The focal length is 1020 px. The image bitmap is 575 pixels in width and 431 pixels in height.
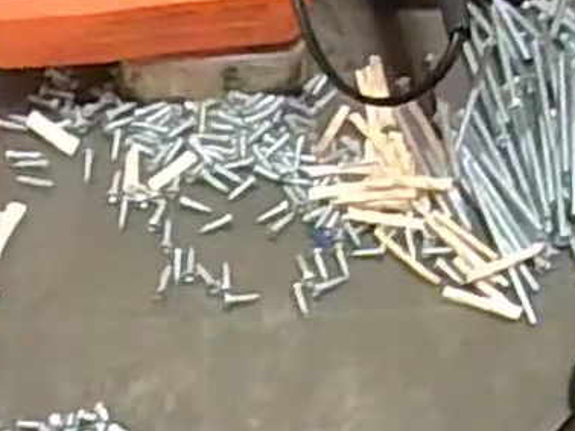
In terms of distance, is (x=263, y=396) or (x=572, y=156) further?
(x=572, y=156)

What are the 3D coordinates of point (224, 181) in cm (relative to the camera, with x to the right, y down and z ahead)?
(-2.5, -1.4, 41.0)

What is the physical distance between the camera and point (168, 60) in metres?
0.41

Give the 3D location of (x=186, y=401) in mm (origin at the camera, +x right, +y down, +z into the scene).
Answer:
(-35, 64, 367)

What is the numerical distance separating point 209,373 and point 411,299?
0.08 m

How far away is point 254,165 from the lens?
414 millimetres

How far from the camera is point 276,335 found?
37.9cm

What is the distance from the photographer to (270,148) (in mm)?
416

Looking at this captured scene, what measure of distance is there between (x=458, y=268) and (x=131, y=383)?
0.13 meters

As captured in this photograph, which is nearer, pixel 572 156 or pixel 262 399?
pixel 262 399

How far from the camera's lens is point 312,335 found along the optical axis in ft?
1.24

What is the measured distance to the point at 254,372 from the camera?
0.37 meters

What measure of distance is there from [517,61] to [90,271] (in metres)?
0.20

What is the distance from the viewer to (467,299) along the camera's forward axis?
384 millimetres

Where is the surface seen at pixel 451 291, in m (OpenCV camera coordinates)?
(0.062, 0.028, 0.385)

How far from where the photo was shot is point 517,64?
43.6 cm

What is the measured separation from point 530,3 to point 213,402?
22.7 cm

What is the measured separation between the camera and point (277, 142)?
417 mm

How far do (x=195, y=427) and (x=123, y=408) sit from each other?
0.083 feet

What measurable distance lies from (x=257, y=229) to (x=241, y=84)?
0.199 ft
